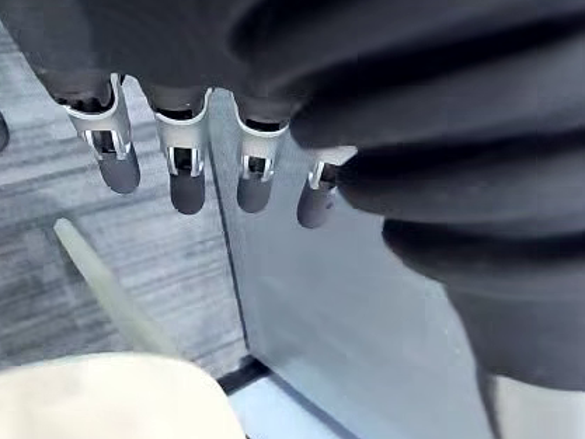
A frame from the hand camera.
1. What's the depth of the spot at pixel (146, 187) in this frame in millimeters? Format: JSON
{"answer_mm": 657}
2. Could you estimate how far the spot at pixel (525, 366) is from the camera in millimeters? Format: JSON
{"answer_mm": 67}
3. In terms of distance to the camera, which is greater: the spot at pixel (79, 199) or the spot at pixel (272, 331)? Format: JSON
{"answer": "spot at pixel (272, 331)"}
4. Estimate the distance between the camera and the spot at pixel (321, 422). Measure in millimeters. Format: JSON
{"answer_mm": 679}
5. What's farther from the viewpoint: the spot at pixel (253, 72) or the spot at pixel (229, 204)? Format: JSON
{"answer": "spot at pixel (229, 204)"}
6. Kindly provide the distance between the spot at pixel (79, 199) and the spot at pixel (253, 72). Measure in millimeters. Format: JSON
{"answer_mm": 617}
